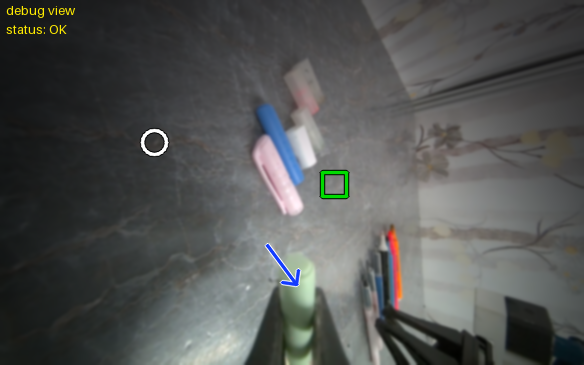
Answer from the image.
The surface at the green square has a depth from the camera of 216 millimeters.
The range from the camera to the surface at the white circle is 90 millimeters.
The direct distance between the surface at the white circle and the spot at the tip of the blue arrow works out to 82 millimeters.
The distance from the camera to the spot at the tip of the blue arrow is 68 millimeters.
